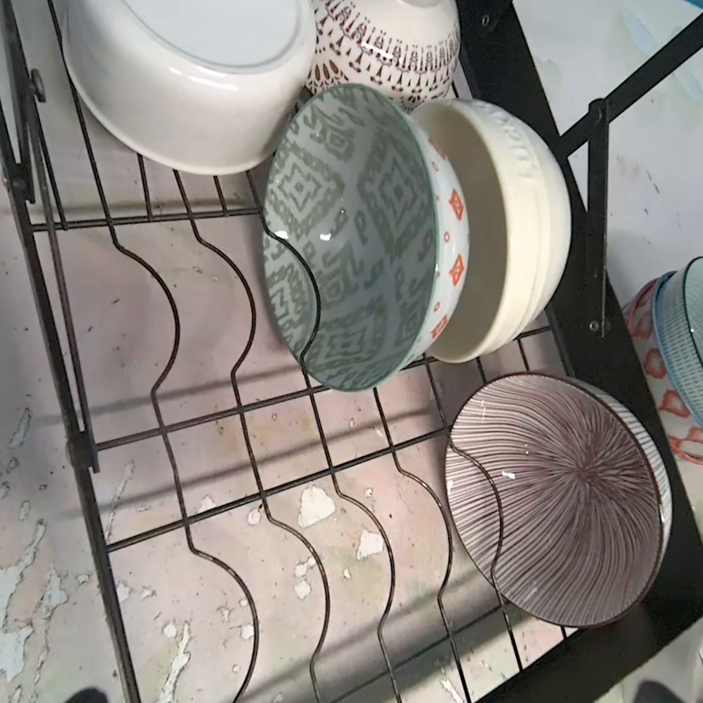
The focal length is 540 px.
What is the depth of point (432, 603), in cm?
29.4
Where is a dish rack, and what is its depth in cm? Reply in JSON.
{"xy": [372, 691], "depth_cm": 27.0}
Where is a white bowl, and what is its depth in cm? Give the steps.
Position in the image: (188, 47)
Edges: (67, 17), (314, 29)
Size in pixels = √((314 − 67)² + (29 − 17)²) = 247 px
Actual size ≈ 10.0 cm
Depth = focal length × actual size / size in pixels = 540 × 10.0 / 247 = 21.9 cm
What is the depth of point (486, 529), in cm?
29.9
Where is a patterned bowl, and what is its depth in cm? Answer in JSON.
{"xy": [361, 198], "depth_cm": 27.6}
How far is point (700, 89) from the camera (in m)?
0.557
